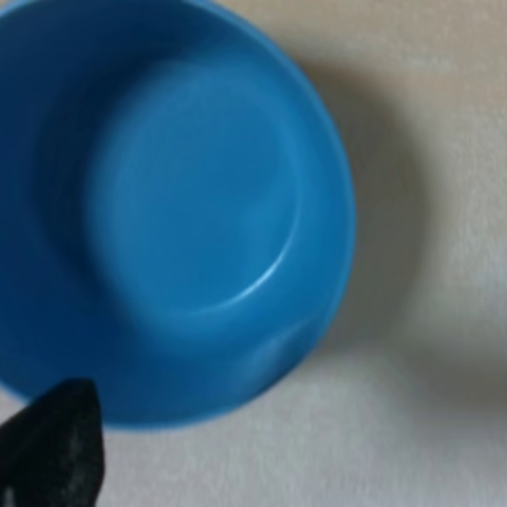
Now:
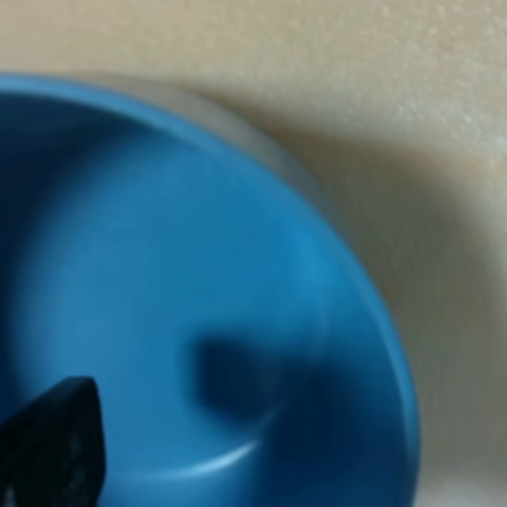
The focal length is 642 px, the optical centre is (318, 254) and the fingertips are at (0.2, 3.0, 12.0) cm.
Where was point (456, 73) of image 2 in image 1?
[384, 15]
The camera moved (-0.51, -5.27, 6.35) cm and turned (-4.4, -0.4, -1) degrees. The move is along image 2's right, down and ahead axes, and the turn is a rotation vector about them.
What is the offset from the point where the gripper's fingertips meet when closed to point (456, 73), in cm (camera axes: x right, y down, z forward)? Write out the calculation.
Same point in image 1: (384, 15)
Lens distortion: small
Without the rotation = (384, 15) rotated by (4.4, 0.4, 1) degrees = (395, -42)
Disparity in y = -42 − 73 = -115 px
Pixels from centre = -42 − 254 = -296 px
Depth = (focal length × move down − pixels from centre × move ahead) / disparity = (642 × (-5.27) − (-296) × 6.35) / (-115) = (-3383.34 − (-1879.6)) / (-115) = -1503.74 / (-115) = 13.1 cm
Right of the camera = (x − centre x) × depth / focal length = (456 − 318) × 13.1 / 642 = 2.8 cm
Down from the camera = (y − centre y) × depth / focal length = (73 − 254) × 13.1 / 642 = -3.7 cm
Offset = (right, down, depth) − fingertips = (2.8, -3.7, 13.1) − (0.2, 3.0, 12.0) = (2.6, -6.7, 1.1) cm
Between the fingers? no
